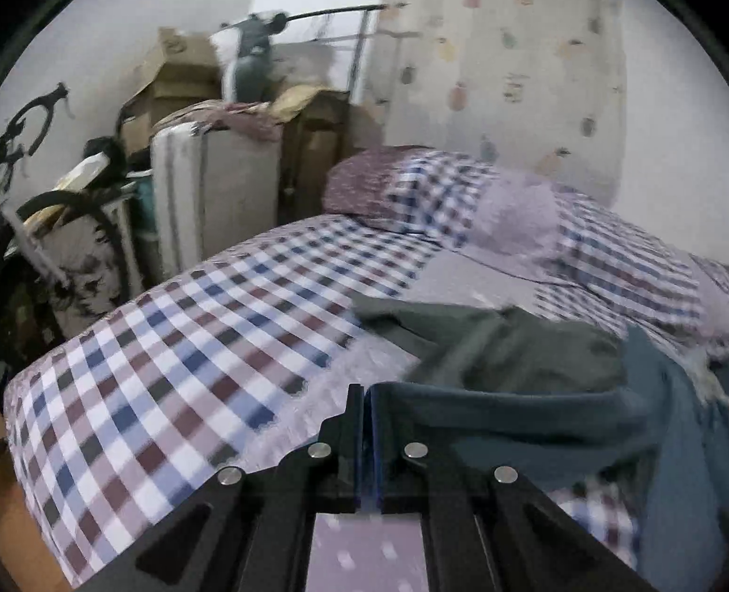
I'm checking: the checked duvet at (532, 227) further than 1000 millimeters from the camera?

no

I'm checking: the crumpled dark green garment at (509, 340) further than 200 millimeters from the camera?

yes

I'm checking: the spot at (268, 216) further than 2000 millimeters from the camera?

no

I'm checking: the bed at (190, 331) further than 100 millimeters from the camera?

yes

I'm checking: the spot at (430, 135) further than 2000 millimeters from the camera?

no

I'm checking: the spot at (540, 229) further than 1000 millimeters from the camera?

no

